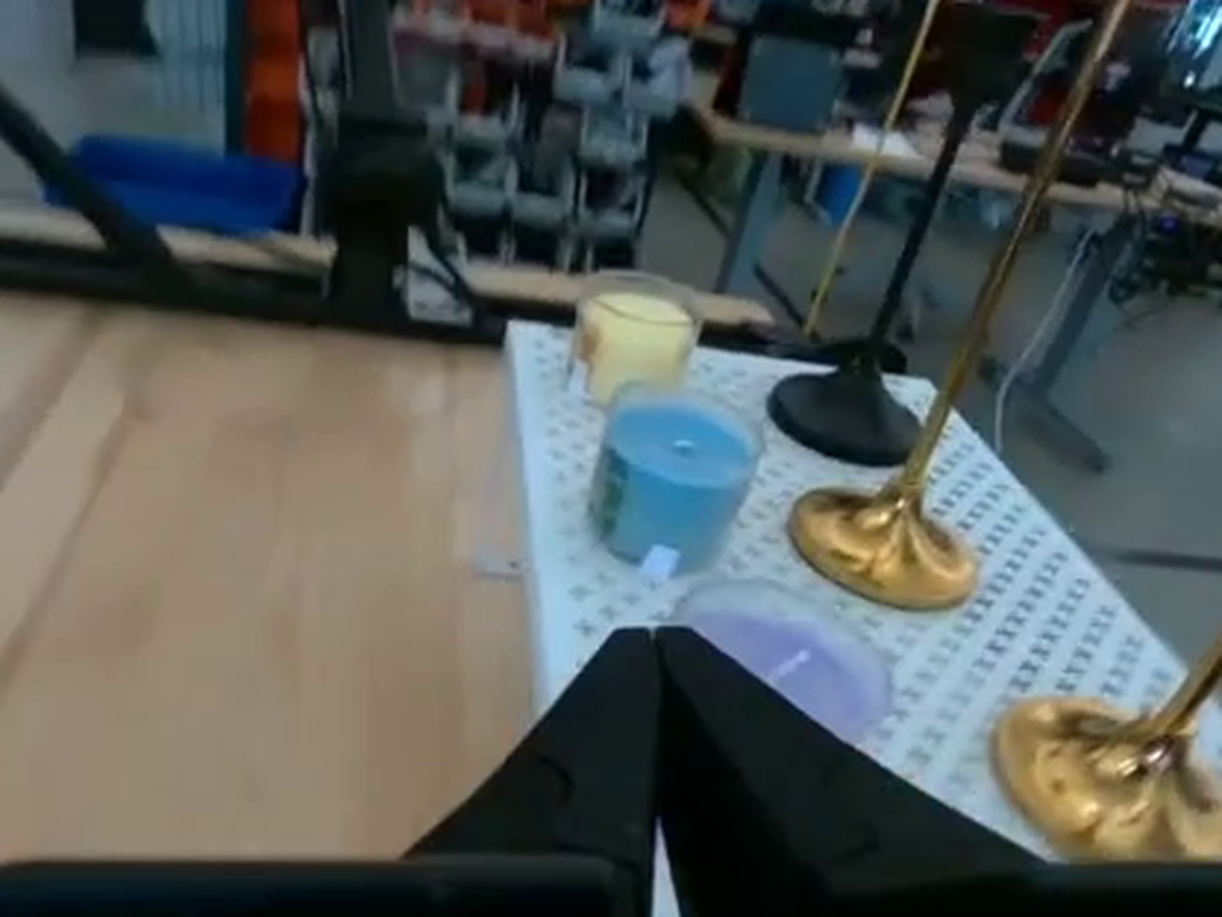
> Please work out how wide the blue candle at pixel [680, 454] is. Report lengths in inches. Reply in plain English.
I'd say 1.7 inches.
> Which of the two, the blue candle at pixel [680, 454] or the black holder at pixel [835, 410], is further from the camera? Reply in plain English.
The black holder, by depth.
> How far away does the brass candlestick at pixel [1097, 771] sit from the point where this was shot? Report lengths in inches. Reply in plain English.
Looks like 9.6 inches.
